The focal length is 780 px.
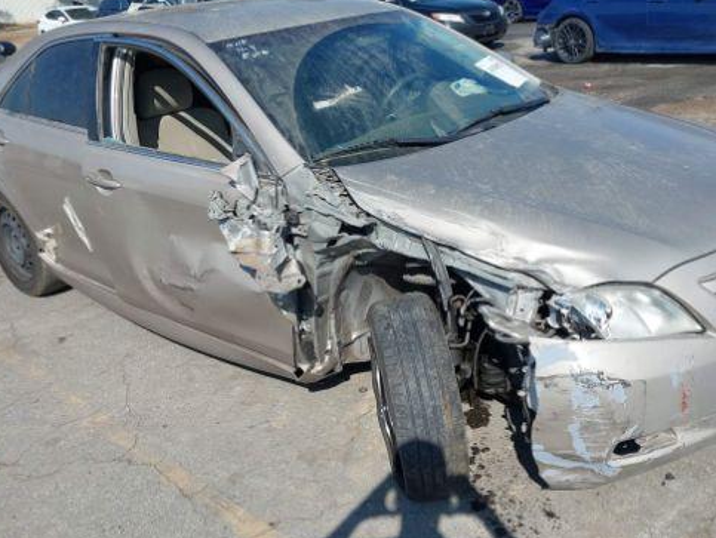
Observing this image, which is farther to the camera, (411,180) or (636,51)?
(636,51)

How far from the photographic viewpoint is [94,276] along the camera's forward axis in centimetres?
415

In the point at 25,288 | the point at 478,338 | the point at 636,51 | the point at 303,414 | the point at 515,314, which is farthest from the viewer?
the point at 636,51

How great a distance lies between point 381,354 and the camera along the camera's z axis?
9.14 ft

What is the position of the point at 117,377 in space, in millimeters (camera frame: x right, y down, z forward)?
(-1227, 554, 4024)

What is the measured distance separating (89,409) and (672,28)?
997 centimetres

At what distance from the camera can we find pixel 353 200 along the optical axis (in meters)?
2.82

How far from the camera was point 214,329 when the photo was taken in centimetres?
348

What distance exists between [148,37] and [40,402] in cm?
183

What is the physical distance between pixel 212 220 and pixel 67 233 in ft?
4.46

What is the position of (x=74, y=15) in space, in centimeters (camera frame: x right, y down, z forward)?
(-831, -744, 2337)

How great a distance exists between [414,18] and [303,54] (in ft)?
3.14

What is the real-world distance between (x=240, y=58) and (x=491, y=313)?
64.4 inches

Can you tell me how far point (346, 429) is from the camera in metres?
3.36

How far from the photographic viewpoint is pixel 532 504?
2.79 m

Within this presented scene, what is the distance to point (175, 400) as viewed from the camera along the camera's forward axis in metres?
3.74

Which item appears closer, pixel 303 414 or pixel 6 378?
pixel 303 414

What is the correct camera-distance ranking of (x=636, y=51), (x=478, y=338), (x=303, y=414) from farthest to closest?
(x=636, y=51), (x=303, y=414), (x=478, y=338)

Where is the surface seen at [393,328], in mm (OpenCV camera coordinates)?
(129, 214, 2806)

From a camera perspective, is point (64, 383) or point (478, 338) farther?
point (64, 383)

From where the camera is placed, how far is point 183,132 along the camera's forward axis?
4.12 metres

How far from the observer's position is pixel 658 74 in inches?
419

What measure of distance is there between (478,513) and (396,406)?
50 centimetres
